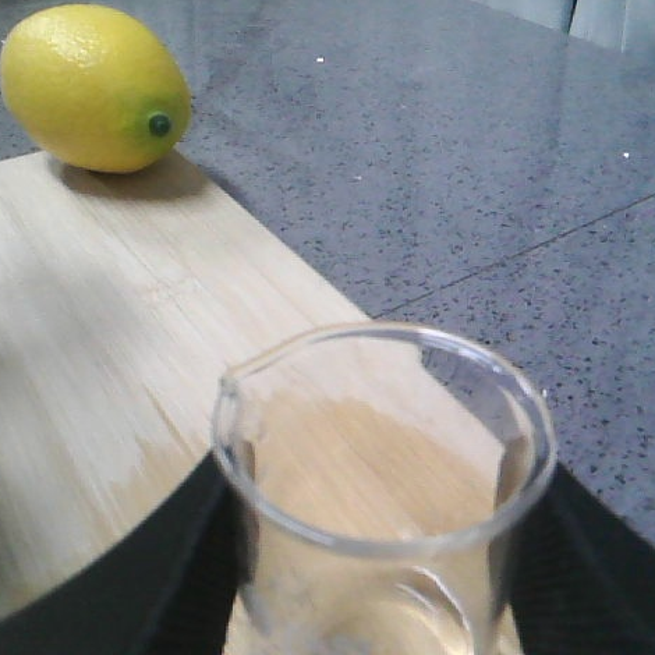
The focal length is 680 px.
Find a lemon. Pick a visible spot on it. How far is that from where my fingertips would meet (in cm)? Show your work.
Where the fingertips would meet: pixel (389, 491), depth ≈ 11.7 cm
Lemon: pixel (94, 87), depth ≈ 25.2 cm
Forward = object depth − fingertip depth = 25.2 − 11.7 = 13.5 cm
Right of the fingertips ≈ -10.7 cm
Down from the fingertips ≈ -11.2 cm
Straight-line distance = √(forward² + right² + down²) = √(13.5² + (-10.7)² + (-11.2)²) = 20.5 cm
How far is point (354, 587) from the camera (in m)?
0.084
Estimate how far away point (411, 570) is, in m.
0.082
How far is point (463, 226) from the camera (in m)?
0.310
